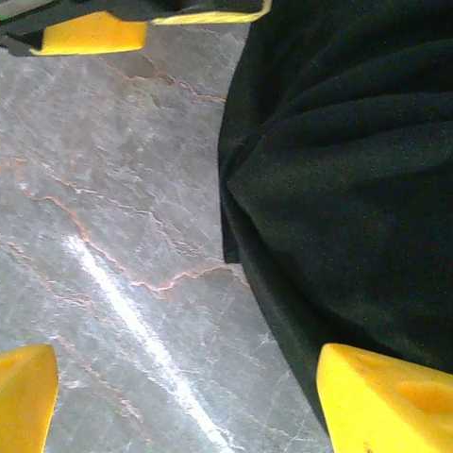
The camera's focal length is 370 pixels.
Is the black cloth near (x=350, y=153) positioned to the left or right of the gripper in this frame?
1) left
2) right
2) right
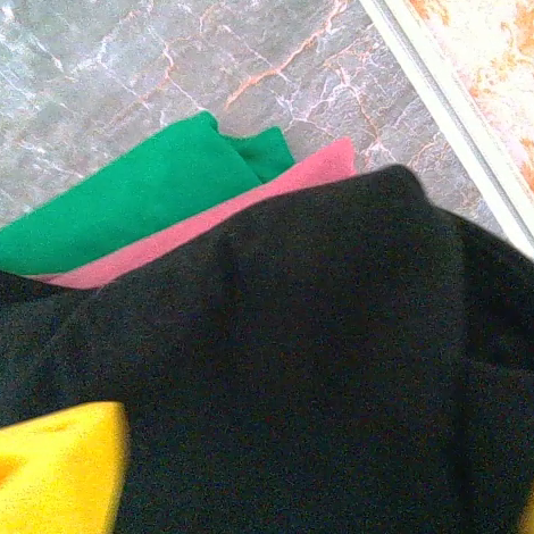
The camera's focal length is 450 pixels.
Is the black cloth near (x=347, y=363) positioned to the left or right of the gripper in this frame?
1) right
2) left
1) right
